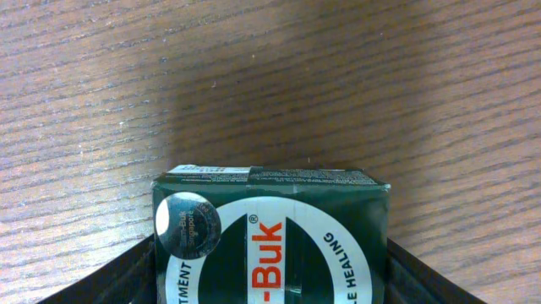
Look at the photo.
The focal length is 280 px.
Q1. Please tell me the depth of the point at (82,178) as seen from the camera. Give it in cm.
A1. 9.5 cm

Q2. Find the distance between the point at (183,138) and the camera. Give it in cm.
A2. 9.3 cm

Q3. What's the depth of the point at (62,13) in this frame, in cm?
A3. 8.7 cm

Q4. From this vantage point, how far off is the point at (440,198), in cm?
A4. 9.6 cm

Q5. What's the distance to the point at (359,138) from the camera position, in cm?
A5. 9.3 cm

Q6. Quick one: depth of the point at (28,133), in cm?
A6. 9.2 cm

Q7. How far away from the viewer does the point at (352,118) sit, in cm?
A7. 9.2 cm

